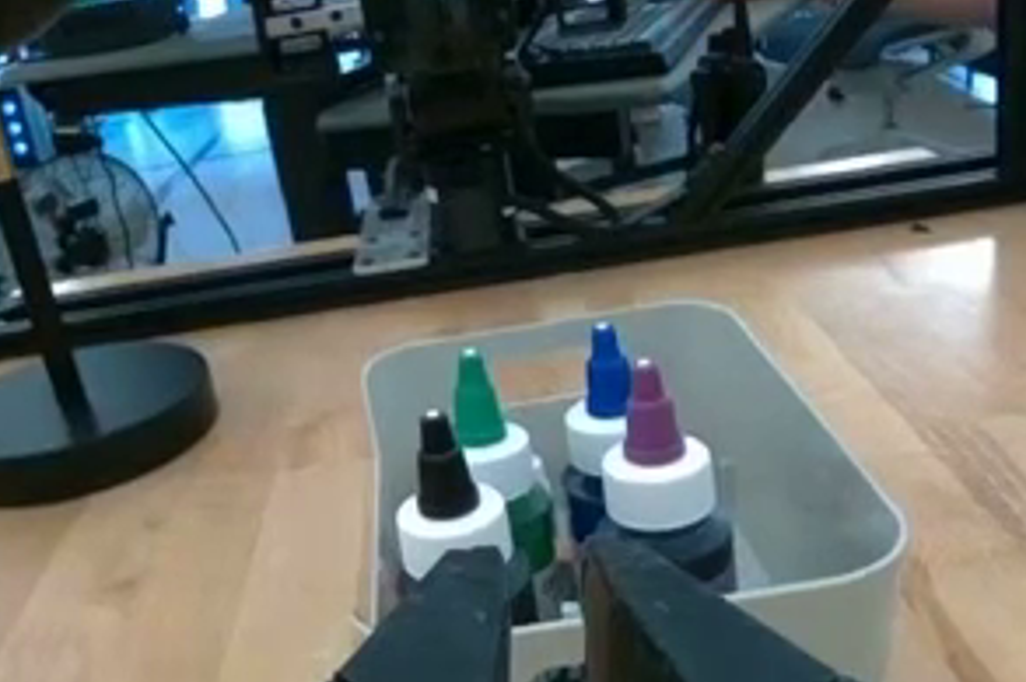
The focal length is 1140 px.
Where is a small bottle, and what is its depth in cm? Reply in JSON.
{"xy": [663, 494], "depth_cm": 28.1}
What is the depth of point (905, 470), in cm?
46.4
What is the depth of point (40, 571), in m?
0.504
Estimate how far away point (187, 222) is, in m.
3.485
